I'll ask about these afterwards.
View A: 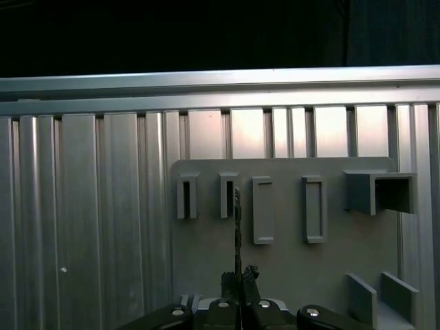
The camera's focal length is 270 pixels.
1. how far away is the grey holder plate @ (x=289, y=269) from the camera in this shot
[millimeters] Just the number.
248
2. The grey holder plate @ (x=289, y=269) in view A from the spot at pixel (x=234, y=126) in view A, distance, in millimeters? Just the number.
141
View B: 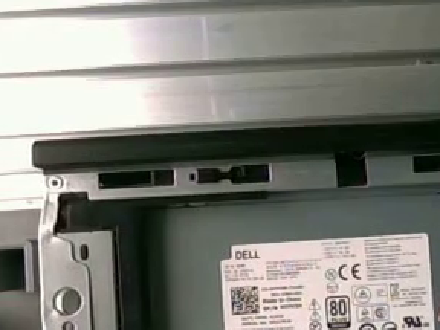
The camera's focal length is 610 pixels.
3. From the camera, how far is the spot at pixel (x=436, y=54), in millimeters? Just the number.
377
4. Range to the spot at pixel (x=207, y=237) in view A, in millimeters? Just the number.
248
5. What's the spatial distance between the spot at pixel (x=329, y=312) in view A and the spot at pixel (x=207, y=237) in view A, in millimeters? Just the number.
154
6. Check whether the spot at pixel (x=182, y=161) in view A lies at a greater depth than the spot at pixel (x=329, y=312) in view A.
yes
